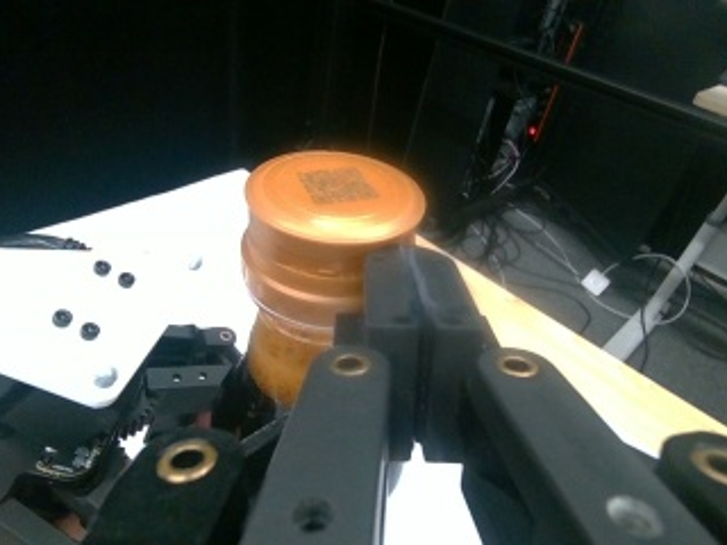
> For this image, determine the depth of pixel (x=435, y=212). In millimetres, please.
about 1669 millimetres
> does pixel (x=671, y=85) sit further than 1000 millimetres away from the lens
yes
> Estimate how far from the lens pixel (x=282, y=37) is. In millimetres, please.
about 1244 millimetres
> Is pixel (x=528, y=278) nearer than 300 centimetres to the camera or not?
yes
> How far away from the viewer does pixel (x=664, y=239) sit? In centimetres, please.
about 155.1 centimetres
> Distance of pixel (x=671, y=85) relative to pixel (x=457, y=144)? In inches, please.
about 28.1 inches
